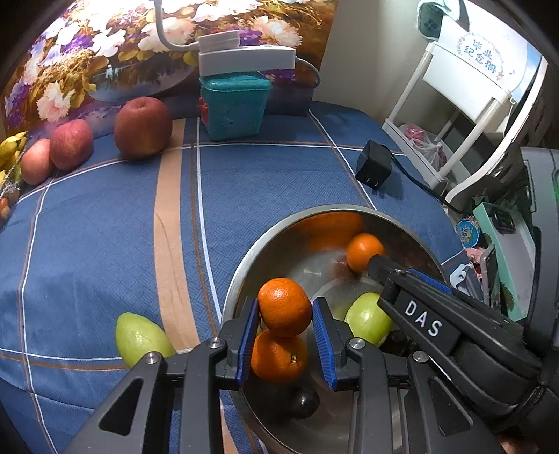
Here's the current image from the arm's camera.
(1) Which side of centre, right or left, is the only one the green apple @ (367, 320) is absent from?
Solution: Left.
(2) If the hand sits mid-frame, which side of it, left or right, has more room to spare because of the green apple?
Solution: Left.
